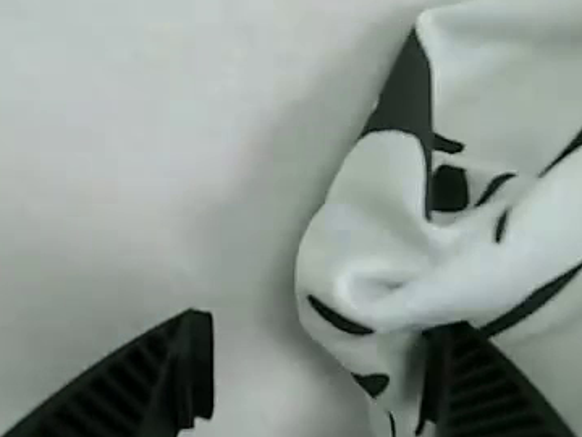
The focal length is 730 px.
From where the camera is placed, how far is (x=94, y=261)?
0.461 feet

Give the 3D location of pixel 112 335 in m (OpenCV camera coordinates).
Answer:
(-0.036, 0.024, 0.145)

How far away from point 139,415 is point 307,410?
2.15 inches

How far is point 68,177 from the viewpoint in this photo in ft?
0.446

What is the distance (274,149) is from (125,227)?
3.2 cm

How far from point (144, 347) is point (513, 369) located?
0.189 ft

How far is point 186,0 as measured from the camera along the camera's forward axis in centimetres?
12.8

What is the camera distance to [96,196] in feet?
0.450

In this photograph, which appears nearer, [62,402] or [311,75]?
[62,402]

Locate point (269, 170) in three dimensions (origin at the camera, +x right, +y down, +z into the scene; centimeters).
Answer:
(-0.4, -0.9, 13.8)

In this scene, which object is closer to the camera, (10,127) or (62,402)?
(62,402)

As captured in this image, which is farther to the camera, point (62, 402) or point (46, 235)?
point (46, 235)

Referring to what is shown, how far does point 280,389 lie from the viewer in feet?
0.490

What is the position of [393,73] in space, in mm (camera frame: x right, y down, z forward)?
(17, -24, 125)

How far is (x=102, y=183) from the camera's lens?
0.137 metres

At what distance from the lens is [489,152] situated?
5.08 inches

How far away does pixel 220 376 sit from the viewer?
148 millimetres

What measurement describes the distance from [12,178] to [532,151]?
94 millimetres

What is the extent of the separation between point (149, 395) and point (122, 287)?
0.038 m

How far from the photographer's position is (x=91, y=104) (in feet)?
0.434

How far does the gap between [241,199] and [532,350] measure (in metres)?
0.061
